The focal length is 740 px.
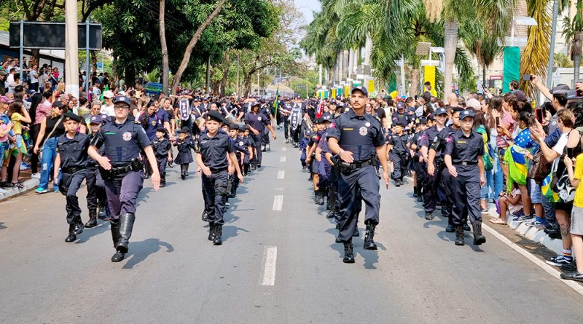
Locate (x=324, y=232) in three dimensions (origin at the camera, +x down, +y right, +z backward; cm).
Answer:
(106, 50, -1118)

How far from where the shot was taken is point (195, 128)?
89.6 feet

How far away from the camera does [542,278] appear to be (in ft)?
27.8

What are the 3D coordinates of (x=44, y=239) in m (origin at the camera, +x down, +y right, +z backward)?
(1.08, -3.42, -10.30)

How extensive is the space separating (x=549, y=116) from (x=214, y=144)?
545cm

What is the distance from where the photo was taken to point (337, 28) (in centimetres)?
5150

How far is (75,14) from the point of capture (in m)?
19.2

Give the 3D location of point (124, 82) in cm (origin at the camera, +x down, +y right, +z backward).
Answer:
(-427, -895, -4000)

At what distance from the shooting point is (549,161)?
917 centimetres

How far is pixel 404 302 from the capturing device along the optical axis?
721 cm

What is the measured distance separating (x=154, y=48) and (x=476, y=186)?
30.2 metres

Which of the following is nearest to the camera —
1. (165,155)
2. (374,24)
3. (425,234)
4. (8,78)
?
(425,234)

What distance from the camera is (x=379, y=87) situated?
38.0 metres

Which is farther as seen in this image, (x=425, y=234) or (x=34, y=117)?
(x=34, y=117)

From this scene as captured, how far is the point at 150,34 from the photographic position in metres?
37.3

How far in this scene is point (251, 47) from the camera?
133 feet

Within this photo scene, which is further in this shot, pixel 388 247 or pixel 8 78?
pixel 8 78

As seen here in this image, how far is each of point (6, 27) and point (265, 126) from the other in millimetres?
36439

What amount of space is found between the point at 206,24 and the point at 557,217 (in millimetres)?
29189

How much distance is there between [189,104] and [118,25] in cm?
1217

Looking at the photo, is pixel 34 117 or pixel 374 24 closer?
pixel 34 117

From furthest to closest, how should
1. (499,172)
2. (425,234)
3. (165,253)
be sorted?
(499,172)
(425,234)
(165,253)

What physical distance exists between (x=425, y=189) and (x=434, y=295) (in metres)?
5.49
